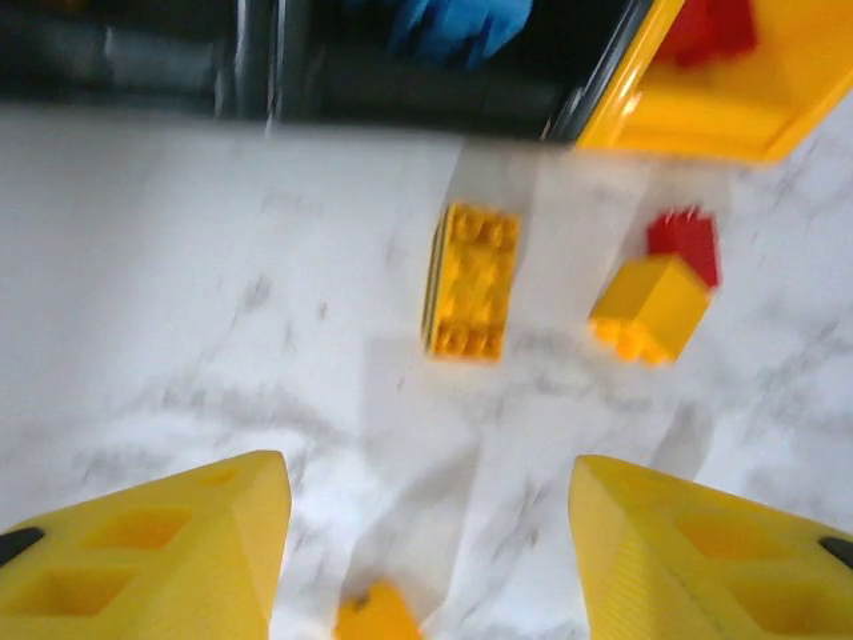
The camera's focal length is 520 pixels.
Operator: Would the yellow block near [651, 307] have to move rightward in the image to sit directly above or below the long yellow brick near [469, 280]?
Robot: No.
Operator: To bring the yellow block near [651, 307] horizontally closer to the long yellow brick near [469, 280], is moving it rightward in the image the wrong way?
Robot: Yes.
